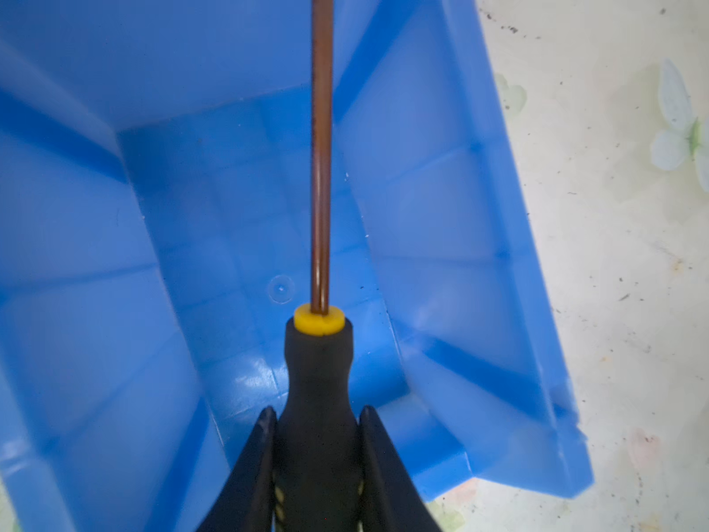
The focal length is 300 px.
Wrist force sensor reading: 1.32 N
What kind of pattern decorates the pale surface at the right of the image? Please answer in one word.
Floral
Does the spot at pixel x=70, y=73 appear closer to the camera than the spot at pixel x=247, y=279 in this picture?
yes
From the camera's point of view, is the spot at pixel x=451, y=192 more than 0.05 m away?
yes
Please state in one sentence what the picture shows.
The picture shows a gripper holding a screwdriver-like tool above a blue plastic container.
how far away is the bin at x=434, y=207 from the camera in this shot
A rough figure will do.
0.12 m
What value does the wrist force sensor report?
The wrist force sensor reports 1.32 N.
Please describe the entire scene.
A tool with a dark handle, a yellow collar and a thin brownish shaft is held by dark gripper fingers at the bottom of the view. Below it is an empty-looking blue plastic container with sloping sides. The container rests on a pale surface with a faint flower design and scattered dark specks.
